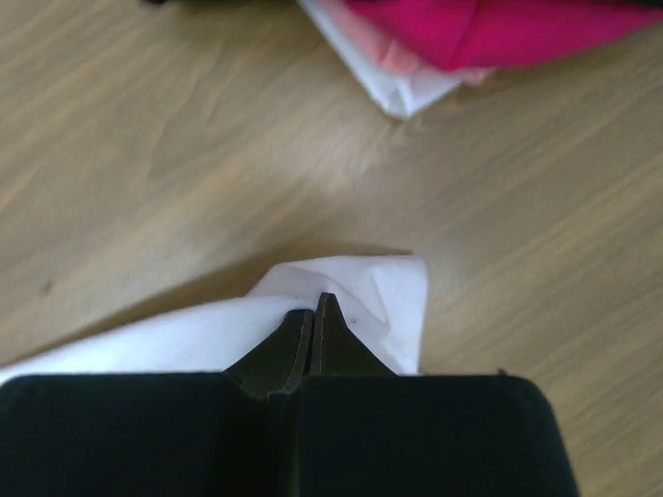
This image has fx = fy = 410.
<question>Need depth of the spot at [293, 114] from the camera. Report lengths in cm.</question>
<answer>~21.0 cm.</answer>
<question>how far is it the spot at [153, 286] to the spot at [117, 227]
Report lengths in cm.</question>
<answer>~3.5 cm.</answer>
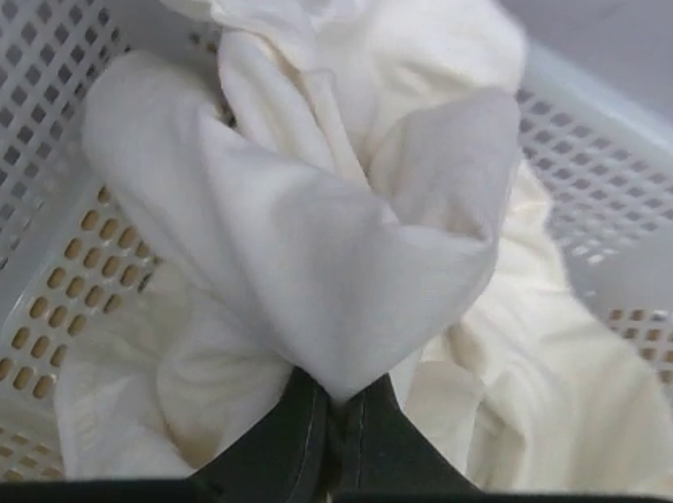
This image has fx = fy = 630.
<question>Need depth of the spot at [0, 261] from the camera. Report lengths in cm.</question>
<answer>~28.2 cm.</answer>
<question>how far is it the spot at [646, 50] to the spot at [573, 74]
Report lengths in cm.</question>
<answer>~2.9 cm.</answer>
